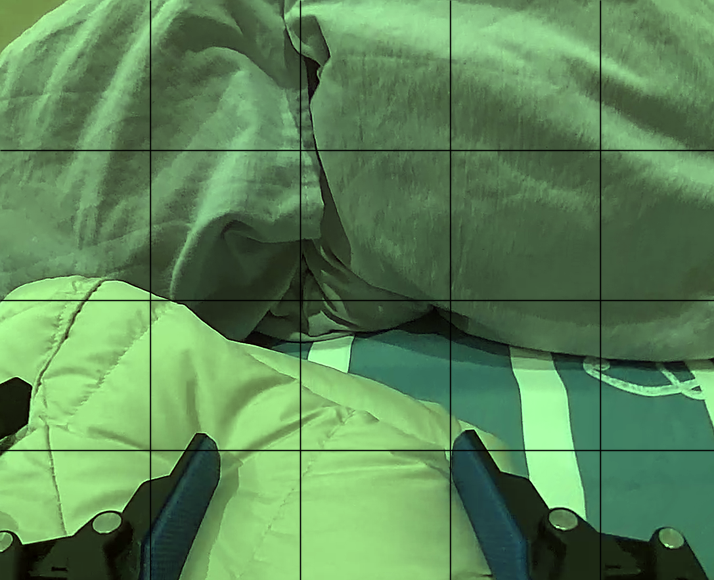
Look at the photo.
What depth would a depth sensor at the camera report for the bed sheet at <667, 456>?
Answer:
6.2in
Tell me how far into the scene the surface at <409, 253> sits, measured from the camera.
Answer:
8.4in
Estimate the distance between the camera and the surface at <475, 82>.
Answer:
6.2in
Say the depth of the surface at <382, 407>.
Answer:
5.3in
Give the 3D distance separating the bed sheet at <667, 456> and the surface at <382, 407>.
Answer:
6.6in
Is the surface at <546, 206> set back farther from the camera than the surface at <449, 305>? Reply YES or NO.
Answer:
NO
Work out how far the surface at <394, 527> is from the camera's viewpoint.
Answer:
3.2in
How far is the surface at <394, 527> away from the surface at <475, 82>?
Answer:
6.7in
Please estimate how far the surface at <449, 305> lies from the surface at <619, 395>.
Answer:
4.6in
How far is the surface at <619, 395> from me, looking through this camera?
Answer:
7.7in
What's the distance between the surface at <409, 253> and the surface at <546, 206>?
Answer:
3.0in
